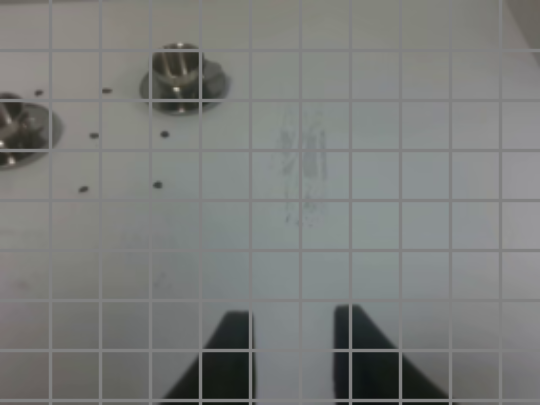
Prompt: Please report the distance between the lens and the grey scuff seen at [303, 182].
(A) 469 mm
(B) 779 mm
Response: (A)

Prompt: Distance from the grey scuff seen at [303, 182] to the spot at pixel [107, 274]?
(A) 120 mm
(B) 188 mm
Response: (B)

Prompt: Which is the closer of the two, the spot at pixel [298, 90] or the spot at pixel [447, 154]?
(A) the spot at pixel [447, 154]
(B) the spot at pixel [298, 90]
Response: (A)

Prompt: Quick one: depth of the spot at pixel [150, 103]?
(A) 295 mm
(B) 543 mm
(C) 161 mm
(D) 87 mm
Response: (B)

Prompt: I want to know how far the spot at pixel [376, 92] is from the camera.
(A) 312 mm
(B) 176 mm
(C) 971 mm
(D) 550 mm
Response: (D)

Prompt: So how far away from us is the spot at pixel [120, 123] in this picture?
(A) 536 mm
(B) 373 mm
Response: (A)

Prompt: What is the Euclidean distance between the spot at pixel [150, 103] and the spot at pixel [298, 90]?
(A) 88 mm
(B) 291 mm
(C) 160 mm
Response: (C)

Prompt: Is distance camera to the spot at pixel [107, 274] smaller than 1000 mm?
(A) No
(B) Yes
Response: (B)

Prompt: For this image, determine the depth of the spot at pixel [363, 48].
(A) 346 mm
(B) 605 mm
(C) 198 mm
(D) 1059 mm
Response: (B)

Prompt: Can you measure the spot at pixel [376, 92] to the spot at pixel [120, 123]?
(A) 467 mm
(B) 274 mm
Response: (B)

